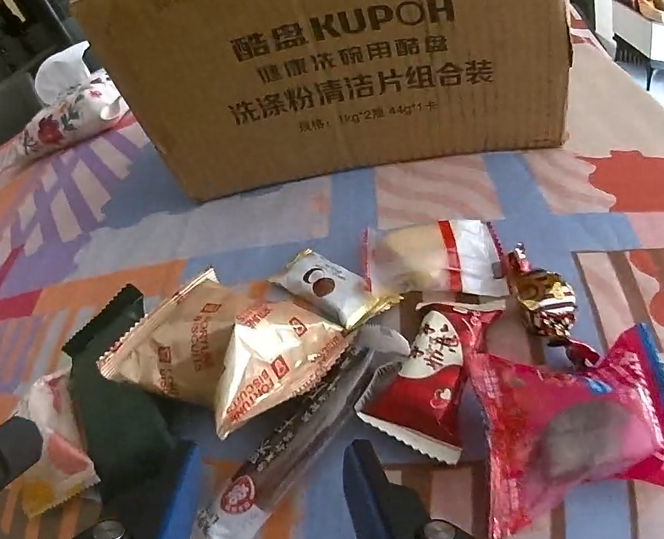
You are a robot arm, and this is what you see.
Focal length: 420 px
pixel [215, 478] range from camera = 13.8 centimetres.
depth to pixel [560, 221] = 18.2 centimetres.
depth reading for pixel [565, 453] = 9.8 centimetres.
